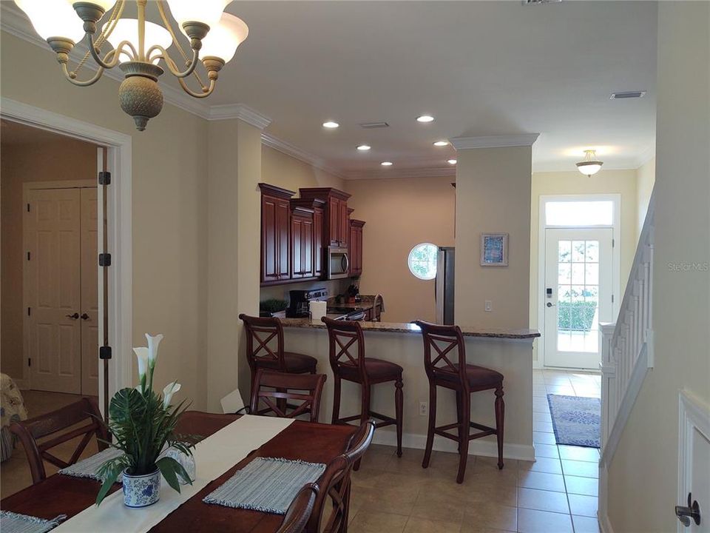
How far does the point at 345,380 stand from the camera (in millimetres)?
4066

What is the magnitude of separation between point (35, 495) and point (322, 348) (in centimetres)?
285

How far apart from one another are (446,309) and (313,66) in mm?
3446

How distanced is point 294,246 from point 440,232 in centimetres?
282

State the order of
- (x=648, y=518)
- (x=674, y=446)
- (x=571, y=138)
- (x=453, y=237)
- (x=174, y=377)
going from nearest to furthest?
(x=674, y=446), (x=648, y=518), (x=174, y=377), (x=571, y=138), (x=453, y=237)

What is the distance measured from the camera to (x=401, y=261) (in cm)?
774

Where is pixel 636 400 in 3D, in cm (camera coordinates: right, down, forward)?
(124, 59, 223)

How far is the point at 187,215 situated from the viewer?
4.13 metres

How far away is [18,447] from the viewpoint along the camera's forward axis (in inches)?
166

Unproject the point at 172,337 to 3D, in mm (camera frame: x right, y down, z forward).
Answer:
(-1428, 559, 3975)

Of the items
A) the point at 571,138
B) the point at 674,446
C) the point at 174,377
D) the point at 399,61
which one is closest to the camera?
the point at 674,446

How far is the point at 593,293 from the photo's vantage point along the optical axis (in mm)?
7398

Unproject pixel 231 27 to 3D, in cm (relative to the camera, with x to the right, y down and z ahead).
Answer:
(-46, -90, 191)

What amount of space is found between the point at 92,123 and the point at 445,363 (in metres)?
3.00

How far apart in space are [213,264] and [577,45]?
3.17 metres

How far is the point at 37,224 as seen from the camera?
591 centimetres

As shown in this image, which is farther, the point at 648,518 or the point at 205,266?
the point at 205,266

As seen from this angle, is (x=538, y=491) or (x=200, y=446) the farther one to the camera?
(x=538, y=491)

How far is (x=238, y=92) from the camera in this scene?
3938 mm

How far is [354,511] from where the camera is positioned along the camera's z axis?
10.3 ft

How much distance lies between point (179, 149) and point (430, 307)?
4.61 m

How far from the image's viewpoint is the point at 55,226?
5848 millimetres
